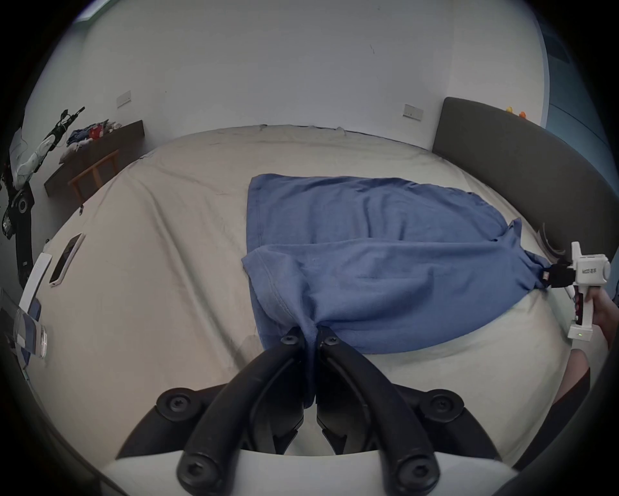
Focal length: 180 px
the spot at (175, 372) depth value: 11 cm.
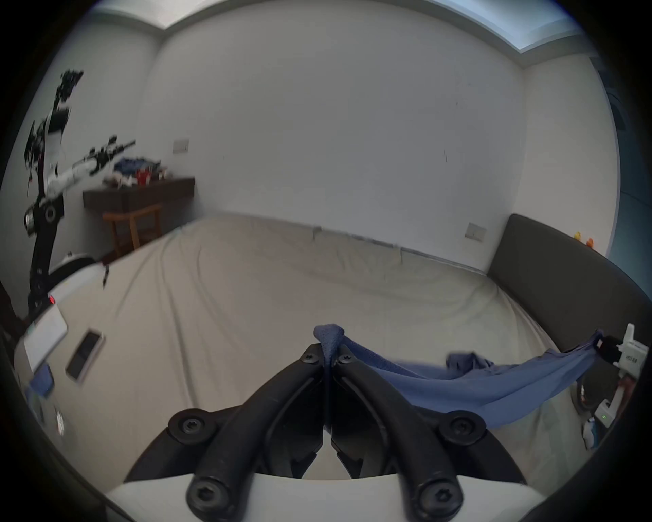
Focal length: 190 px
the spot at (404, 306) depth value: 60 cm.
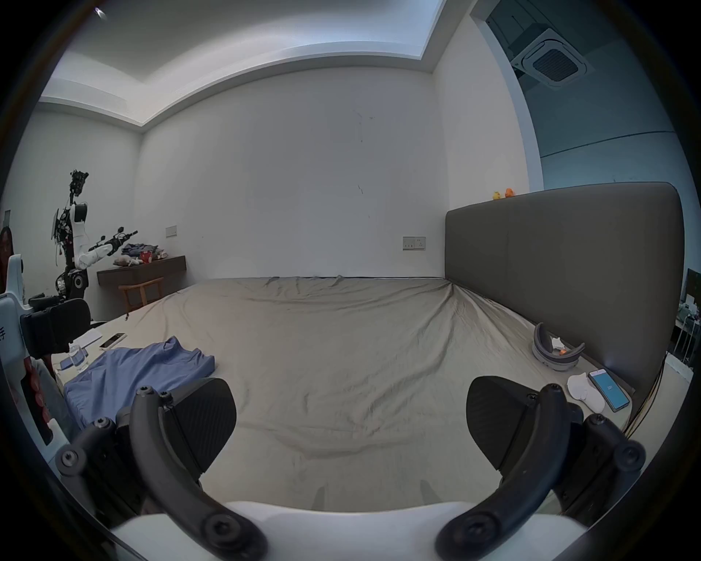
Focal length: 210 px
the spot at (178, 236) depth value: 147 cm.
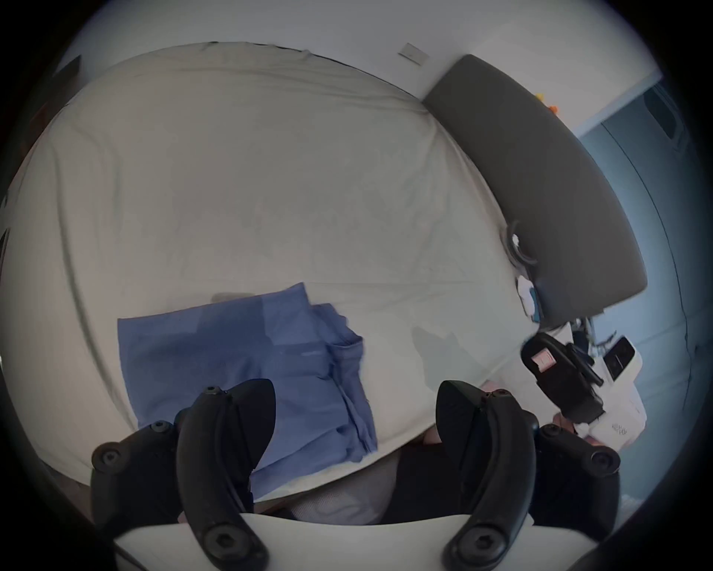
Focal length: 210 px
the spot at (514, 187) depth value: 65 cm.
